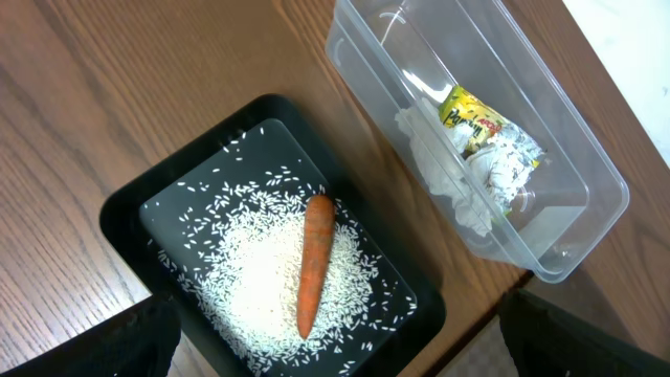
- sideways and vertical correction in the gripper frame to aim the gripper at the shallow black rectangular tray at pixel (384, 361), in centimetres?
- Right: 4.7 cm / down: 22.3 cm.
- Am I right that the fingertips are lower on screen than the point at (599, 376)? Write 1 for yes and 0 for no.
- 0.
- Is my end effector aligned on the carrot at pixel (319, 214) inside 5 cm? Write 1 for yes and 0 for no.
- 0
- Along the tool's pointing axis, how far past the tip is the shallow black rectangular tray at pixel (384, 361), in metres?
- About 0.151 m.
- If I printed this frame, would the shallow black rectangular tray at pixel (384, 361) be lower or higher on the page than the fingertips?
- Lower.
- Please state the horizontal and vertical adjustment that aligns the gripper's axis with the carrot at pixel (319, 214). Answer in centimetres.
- Left: 1.5 cm / down: 8.5 cm.
